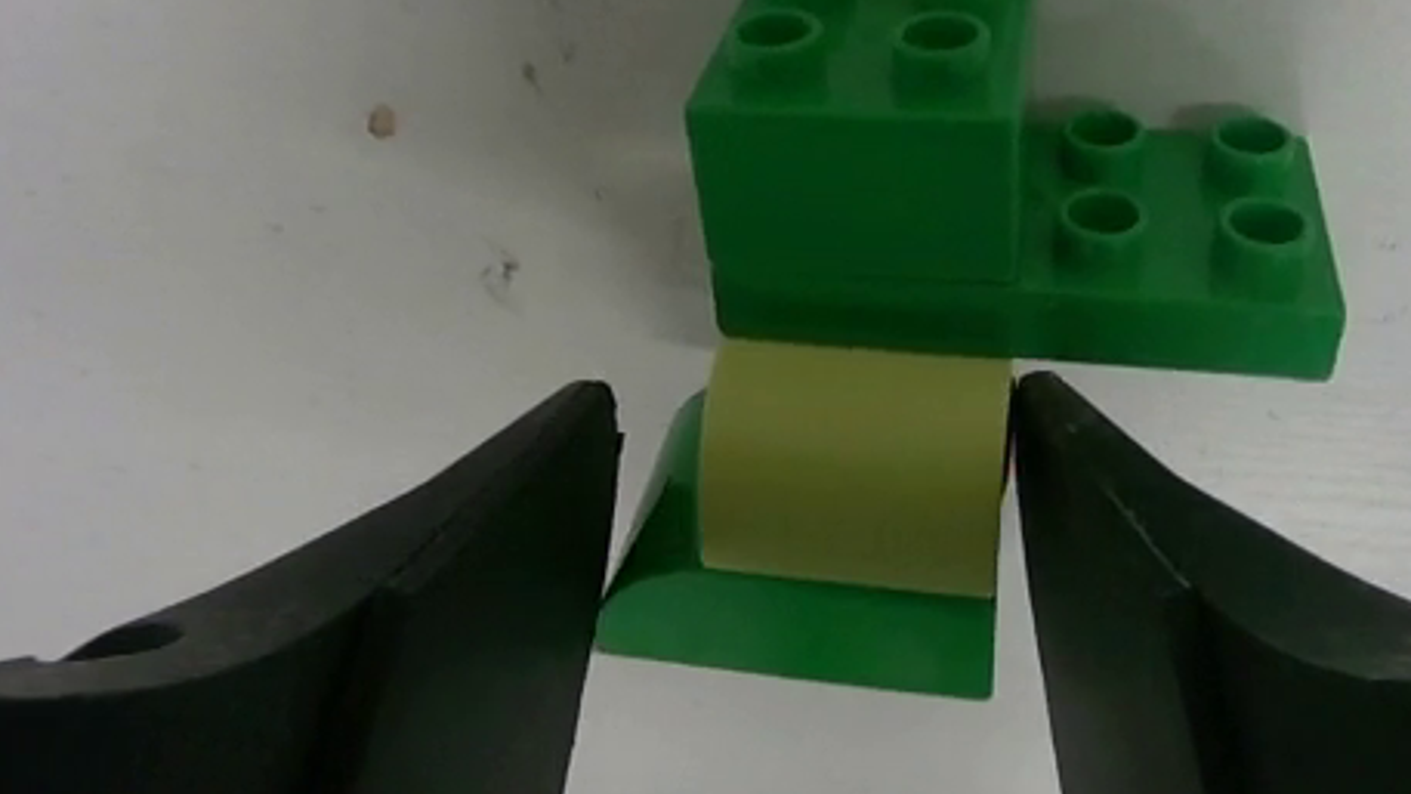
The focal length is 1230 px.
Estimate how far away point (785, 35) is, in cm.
12.0
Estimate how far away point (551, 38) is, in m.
0.15
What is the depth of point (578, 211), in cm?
16.6
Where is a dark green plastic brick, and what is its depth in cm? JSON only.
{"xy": [856, 109], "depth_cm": 11.1}
